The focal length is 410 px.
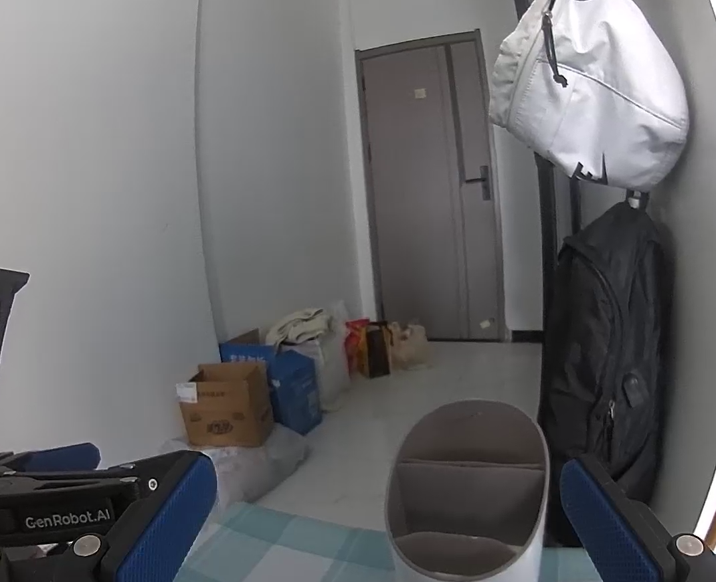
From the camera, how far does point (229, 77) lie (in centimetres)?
153.7

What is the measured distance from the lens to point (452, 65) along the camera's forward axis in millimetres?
2313

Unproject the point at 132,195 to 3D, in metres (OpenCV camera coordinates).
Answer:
(-0.698, -0.311, 1.121)

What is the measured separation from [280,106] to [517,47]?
178.5 cm

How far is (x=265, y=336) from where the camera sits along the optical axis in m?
1.740

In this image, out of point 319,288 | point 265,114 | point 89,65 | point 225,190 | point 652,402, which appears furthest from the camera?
point 319,288

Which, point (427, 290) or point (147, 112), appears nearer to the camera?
point (147, 112)

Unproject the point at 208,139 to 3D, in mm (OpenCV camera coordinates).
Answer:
(-584, -596, 1459)

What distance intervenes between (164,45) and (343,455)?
1588 millimetres

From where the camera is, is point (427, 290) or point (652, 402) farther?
point (427, 290)

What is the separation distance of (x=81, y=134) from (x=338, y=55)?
2.013 meters

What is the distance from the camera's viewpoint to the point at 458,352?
2297 mm

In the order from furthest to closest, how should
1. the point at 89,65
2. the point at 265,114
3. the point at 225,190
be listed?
the point at 265,114
the point at 225,190
the point at 89,65

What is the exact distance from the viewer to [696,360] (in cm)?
31.2

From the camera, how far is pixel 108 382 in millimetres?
1015

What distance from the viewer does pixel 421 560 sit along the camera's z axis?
224mm

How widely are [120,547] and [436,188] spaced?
2.598 meters

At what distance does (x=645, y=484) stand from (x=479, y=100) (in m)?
2.410

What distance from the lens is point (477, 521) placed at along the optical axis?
0.828 feet

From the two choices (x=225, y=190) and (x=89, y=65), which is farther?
(x=225, y=190)

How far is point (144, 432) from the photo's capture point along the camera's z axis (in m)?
1.102

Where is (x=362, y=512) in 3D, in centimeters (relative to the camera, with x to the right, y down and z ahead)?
(0.4, 59.6, 100.5)

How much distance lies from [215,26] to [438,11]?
158.5 centimetres
